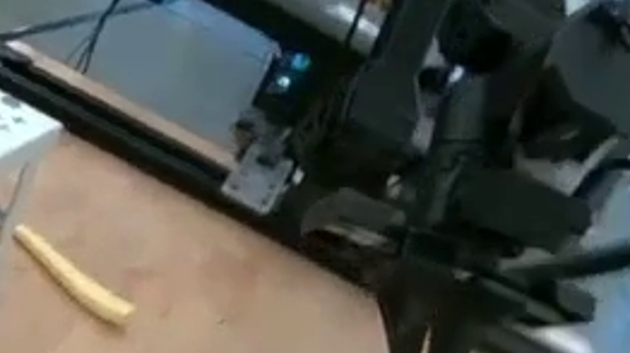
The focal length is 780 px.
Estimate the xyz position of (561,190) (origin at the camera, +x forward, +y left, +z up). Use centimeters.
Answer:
(45.1, -12.9, -1.0)

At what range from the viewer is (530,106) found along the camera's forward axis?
0.46 metres

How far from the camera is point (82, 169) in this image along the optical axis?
2.186 feet

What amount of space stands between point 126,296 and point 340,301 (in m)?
0.23

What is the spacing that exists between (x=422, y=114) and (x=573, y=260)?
183mm

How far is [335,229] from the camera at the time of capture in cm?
48.2

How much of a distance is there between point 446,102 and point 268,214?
254mm

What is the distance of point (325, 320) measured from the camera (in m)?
0.64

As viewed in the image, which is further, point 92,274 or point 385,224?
point 92,274

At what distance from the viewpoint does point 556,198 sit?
448mm

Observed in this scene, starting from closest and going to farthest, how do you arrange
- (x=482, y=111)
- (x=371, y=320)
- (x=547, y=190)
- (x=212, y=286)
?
(x=547, y=190)
(x=482, y=111)
(x=212, y=286)
(x=371, y=320)

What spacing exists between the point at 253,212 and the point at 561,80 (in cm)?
35.1

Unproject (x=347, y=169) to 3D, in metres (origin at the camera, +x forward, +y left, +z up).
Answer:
(0.731, -0.026, 0.005)

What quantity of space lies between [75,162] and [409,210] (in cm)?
32.3

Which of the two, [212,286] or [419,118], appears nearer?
[212,286]

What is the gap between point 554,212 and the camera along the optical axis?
17.63 inches

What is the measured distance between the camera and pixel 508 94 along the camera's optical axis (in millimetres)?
478

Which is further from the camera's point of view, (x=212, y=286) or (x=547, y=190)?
(x=212, y=286)

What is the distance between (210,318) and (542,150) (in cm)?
24.3

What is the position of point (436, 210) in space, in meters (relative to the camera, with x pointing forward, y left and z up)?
(0.476, -0.068, -0.021)

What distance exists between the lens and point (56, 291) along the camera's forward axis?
47.7 centimetres

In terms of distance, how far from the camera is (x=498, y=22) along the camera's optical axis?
20.27 inches

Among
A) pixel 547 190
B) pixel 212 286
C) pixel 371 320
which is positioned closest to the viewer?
pixel 547 190
